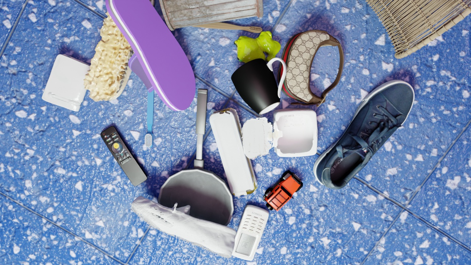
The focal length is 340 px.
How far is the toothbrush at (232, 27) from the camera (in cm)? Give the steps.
Edge pixels: (195, 25), (261, 32)
Physical size across the line of sight ≈ 14.7 cm
Size in pixels = √((261 - 195)² + (32 - 25)²) = 66 px
Depth = focal length · physical size / size in pixels = 340 · 14.7 / 66 = 75.7 cm
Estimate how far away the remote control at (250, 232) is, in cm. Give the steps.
Edge pixels: (258, 207), (240, 258)
Physical size across the line of sight ≈ 13.3 cm
Size in pixels = √((258 - 240)² + (258 - 207)²) = 54 px
Depth = focal length · physical size / size in pixels = 340 · 13.3 / 54 = 83.7 cm
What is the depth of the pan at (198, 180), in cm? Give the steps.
Edge pixels: (206, 89), (163, 206)
Physical size across the line of sight ≈ 28.6 cm
Size in pixels = √((206 - 163)² + (206 - 89)²) = 125 px
Depth = focal length · physical size / size in pixels = 340 · 28.6 / 125 = 77.8 cm
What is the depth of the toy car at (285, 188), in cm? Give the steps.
Edge pixels: (297, 176), (266, 206)
Physical size across the line of sight ≈ 10.1 cm
Size in pixels = √((297 - 266)² + (206 - 176)²) = 43 px
Depth = focal length · physical size / size in pixels = 340 · 10.1 / 43 = 79.9 cm
